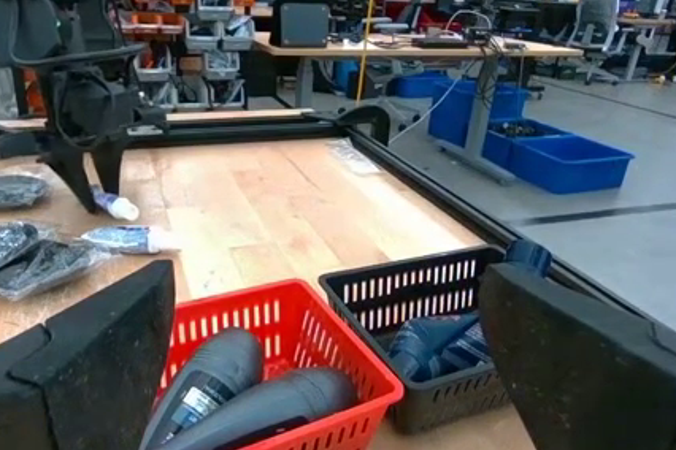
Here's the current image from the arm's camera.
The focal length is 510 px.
The estimate for the length of the blue basket at column 565, row 163 is 0.65 metres.
Given the red basket at column 308, row 339 and the blue basket at column 565, row 163, the farther one from the lens is the blue basket.
